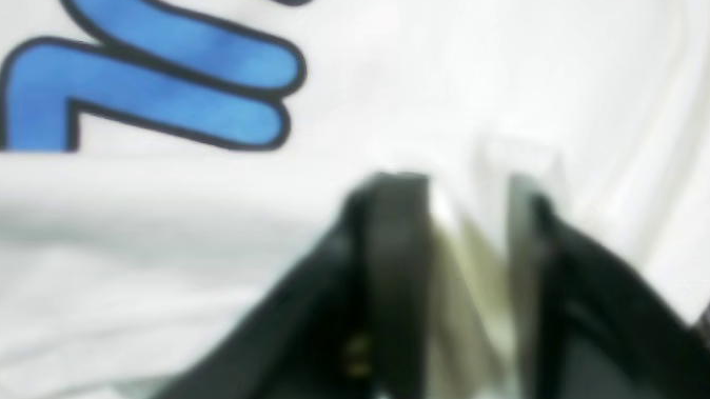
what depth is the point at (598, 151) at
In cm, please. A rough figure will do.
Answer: 17 centimeters from the camera.
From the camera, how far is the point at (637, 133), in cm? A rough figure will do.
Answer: 17 centimeters from the camera.
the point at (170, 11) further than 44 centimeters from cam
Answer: no
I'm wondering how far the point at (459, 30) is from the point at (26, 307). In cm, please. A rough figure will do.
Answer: Somewhere around 14 centimeters.
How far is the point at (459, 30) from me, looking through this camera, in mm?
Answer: I'd estimate 183 millimeters.
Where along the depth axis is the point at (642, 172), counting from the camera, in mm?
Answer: Approximately 166 millimeters.
